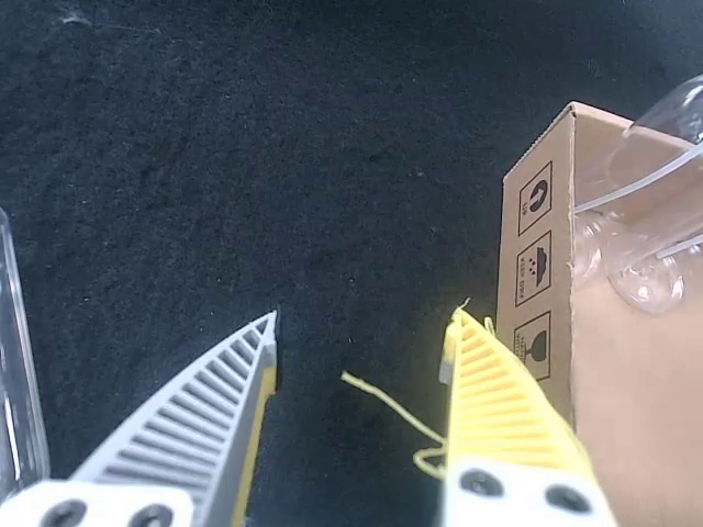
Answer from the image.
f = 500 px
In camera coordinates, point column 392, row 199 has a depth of 22.1 centimeters.
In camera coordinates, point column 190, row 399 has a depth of 9.7 centimeters.
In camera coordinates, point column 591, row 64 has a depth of 28.9 centimeters.
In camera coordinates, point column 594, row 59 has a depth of 29.1 centimeters.
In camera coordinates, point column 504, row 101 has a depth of 26.2 centimeters.
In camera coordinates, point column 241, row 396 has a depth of 10.1 centimeters.
